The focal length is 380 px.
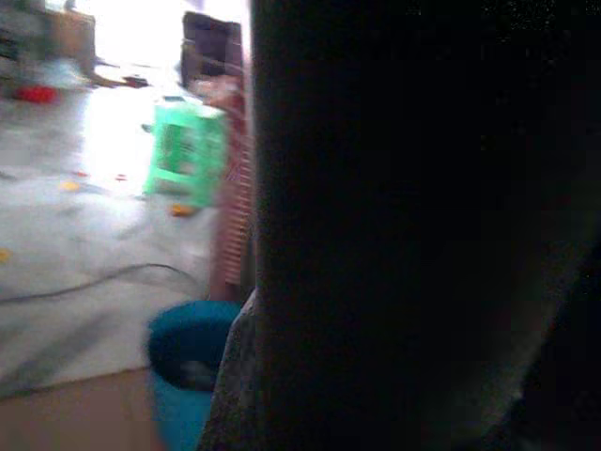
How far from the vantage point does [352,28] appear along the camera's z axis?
0.055 metres

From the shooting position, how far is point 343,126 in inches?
2.33

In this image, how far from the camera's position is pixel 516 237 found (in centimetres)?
6.3

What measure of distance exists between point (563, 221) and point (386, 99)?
3.6cm

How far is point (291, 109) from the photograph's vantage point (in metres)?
0.061

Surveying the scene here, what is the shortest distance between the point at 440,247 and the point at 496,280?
1.2 centimetres

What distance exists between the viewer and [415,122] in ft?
0.190

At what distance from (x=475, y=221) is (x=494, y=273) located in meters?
0.011

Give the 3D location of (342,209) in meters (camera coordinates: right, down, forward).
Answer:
(0.007, -0.002, 0.064)

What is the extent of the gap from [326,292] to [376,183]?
0.072ft

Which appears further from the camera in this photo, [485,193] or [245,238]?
[245,238]

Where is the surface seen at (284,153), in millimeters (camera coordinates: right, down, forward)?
(-3, -12, 64)

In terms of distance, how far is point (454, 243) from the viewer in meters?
0.064

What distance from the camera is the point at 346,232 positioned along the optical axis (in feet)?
0.215

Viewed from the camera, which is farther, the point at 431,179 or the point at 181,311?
the point at 181,311

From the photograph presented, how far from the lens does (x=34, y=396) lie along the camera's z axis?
2.828 ft

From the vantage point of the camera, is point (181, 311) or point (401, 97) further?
point (181, 311)

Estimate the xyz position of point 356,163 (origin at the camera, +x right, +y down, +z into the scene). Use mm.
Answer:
(9, -10, 61)

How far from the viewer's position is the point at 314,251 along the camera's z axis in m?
0.068

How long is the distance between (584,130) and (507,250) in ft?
0.070
